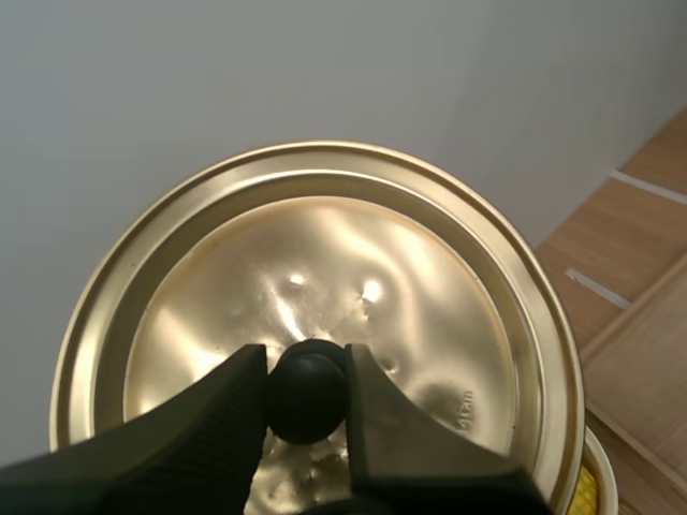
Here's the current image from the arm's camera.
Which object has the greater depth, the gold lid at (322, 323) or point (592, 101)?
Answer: point (592, 101)
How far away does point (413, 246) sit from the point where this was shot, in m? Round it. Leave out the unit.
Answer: 0.15
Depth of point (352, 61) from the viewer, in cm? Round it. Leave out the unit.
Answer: 32
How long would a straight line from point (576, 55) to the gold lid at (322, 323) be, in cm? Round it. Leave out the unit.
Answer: 45
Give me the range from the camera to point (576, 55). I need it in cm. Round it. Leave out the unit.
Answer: 44
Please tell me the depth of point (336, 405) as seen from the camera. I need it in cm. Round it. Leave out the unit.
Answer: 11
